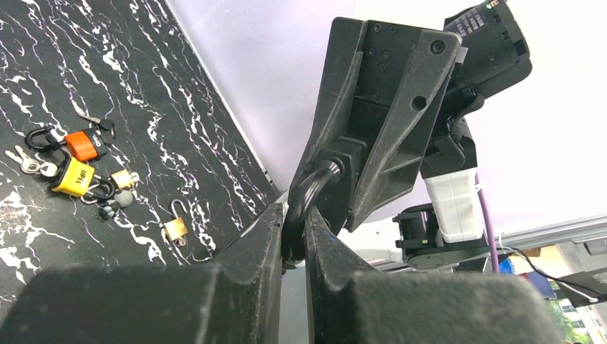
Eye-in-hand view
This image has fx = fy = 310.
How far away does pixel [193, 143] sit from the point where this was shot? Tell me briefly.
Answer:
From the lens, pixel [193, 143] is about 66.3 cm away.
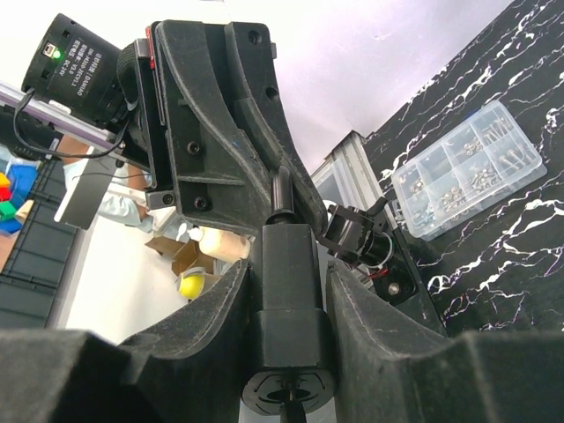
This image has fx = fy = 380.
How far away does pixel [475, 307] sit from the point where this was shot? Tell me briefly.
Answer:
From the lens, pixel [475, 307] is about 50.1 cm away.
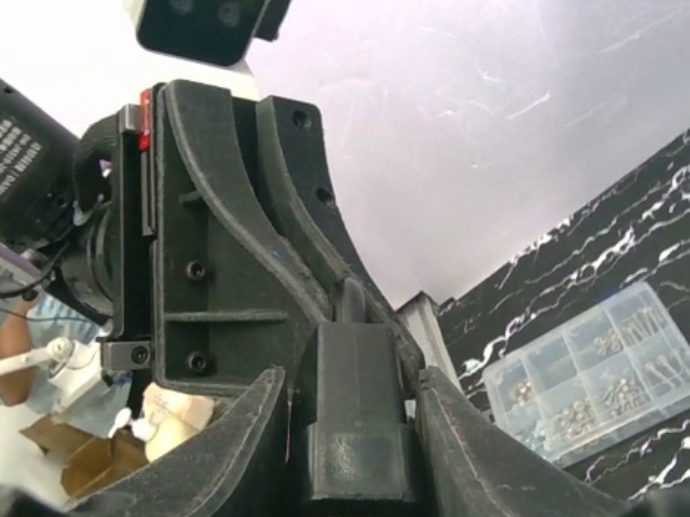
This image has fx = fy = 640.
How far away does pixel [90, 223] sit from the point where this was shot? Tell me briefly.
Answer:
From the lens, pixel [90, 223] is about 27.7 cm away.
